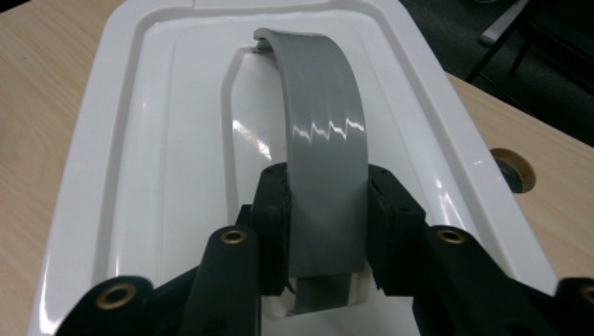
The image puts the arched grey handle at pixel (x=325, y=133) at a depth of 9.8 cm.
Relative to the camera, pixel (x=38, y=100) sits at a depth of 29.9 cm.
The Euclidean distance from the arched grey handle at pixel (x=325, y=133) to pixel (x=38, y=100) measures 33.6 cm.
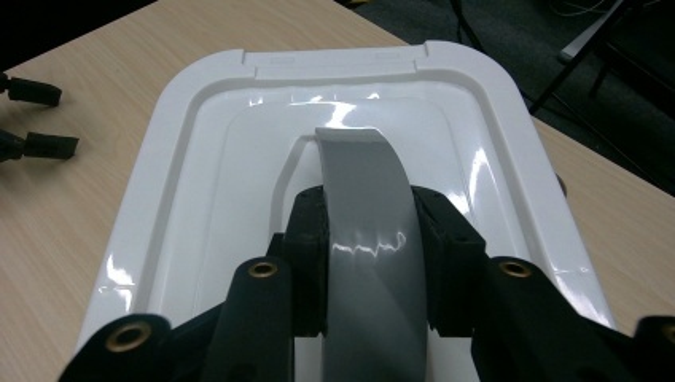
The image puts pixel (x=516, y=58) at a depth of 143.5 cm.
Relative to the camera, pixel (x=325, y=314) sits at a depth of 8.5 cm.
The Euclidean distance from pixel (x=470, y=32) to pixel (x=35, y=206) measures 158.6 cm.
